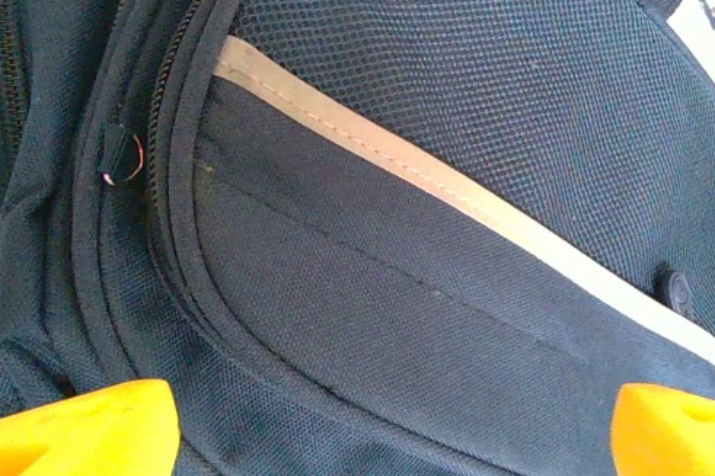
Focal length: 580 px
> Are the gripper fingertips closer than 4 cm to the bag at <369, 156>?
no
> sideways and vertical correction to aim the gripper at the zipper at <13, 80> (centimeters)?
8.8 cm left, then 3.9 cm up
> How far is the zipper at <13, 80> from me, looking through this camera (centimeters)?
13.1 cm
